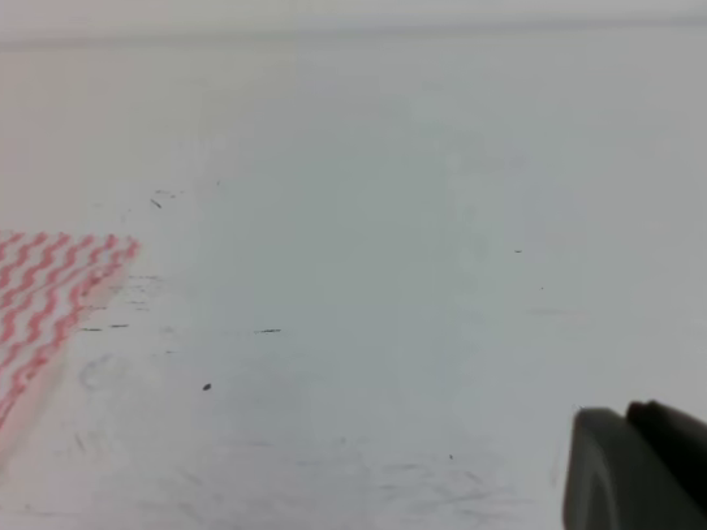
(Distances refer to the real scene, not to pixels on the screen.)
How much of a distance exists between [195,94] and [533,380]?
1.221 ft

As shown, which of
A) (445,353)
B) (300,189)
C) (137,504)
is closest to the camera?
(137,504)

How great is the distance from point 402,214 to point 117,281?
0.530ft

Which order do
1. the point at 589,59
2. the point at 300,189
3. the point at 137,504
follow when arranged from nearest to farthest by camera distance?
the point at 137,504, the point at 300,189, the point at 589,59

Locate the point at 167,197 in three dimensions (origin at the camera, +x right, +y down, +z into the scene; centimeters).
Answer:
(-11.3, -4.1, 48.0)

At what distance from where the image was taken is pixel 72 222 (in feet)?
1.50

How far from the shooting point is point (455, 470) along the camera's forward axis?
0.979 ft

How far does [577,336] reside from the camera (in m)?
0.36

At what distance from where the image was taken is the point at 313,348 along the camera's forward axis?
1.180 ft

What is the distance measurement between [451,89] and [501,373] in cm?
30.1

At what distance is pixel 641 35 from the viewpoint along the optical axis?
0.65 meters

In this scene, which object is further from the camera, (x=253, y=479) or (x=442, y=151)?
(x=442, y=151)

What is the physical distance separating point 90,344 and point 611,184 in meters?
0.30

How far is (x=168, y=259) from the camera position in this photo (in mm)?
424

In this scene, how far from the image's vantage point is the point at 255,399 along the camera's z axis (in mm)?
333

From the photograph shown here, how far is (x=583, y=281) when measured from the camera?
395mm

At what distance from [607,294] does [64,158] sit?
354mm

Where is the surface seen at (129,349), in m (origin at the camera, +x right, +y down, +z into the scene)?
(-0.104, 0.039, 0.363)

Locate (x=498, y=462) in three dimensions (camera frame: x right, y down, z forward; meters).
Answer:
(0.055, 0.075, 0.301)

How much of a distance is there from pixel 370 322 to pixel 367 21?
1.332 ft

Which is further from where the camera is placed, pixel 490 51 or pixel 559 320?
pixel 490 51

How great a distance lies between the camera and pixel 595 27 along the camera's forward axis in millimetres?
672

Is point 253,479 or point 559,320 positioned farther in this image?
point 559,320
